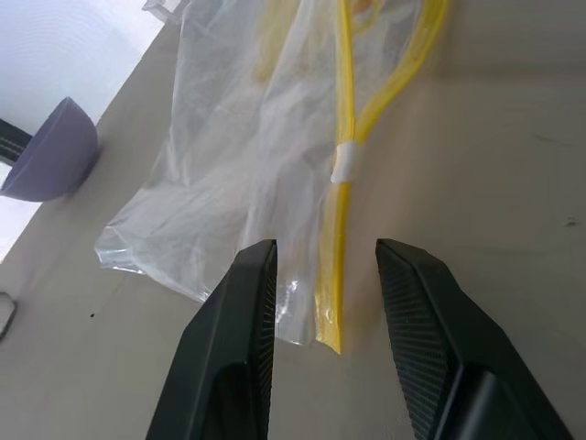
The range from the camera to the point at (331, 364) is 0.098 m.
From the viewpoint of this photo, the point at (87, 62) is 0.714 m away.
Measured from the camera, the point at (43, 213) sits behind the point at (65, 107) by 0.097 m.
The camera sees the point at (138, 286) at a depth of 0.198 m.
